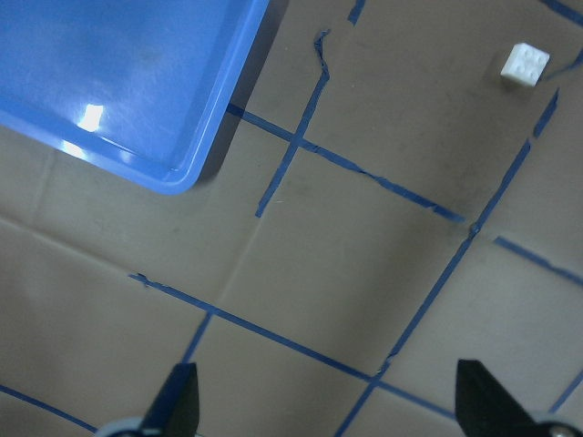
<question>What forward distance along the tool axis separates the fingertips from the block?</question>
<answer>around 28.8cm</answer>
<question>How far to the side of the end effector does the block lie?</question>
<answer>22.6cm to the right</answer>
